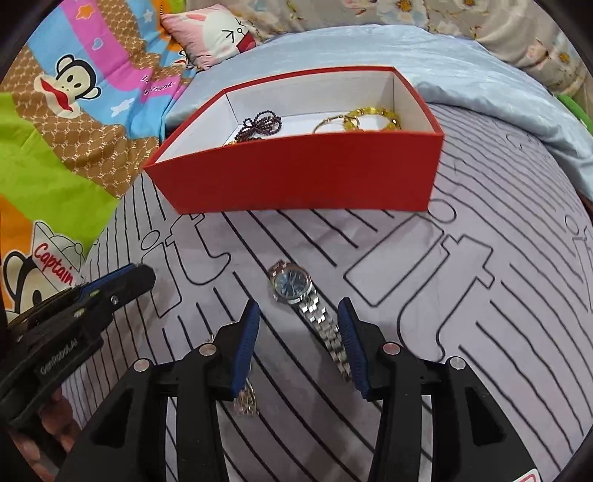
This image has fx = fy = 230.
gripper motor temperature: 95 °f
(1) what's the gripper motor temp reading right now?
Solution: 95 °f
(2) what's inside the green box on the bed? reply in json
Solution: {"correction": "the box is red, not green", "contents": "gold-colored bracelets and a dark beaded piece"}
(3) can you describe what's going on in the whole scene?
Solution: a black gripper with blue fingertips is held over a bed with a grey, line-patterned sheet. a silver watch lies between the fingers, and behind it is an open red box with a white inside holding some bracelets. colorful cartoon bedding, a light blue cover and a small pillow are in the background.
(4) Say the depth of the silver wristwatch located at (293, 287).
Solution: 137 millimeters.
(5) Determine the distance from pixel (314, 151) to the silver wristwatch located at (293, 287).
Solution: About 82 millimeters, straight-line.
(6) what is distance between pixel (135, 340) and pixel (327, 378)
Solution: I'd say 155 millimeters.
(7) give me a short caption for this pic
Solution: a gripper reaches toward jewelry lying on a bed beside an open box.
